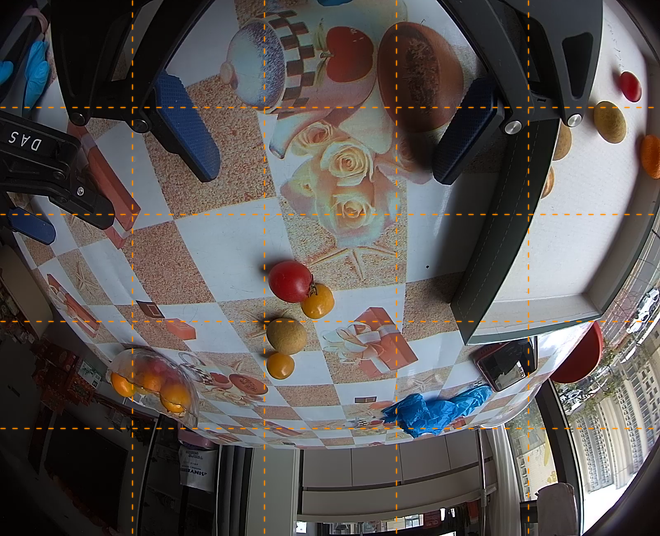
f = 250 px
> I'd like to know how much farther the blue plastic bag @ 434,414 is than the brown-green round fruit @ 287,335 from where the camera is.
about 92 mm
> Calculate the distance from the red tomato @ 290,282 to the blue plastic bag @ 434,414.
about 267 mm
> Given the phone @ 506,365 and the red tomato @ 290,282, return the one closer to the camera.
the red tomato
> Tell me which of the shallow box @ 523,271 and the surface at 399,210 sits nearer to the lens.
the surface at 399,210
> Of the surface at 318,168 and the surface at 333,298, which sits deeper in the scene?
the surface at 333,298
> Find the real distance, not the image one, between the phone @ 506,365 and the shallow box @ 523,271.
about 153 mm
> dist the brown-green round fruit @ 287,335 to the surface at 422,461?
about 1539 mm
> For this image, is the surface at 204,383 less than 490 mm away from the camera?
yes
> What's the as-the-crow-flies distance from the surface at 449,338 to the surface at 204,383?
about 273 mm
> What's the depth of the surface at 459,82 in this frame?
about 84 mm
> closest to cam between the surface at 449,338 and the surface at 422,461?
the surface at 449,338
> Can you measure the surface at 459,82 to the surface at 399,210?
about 72 mm
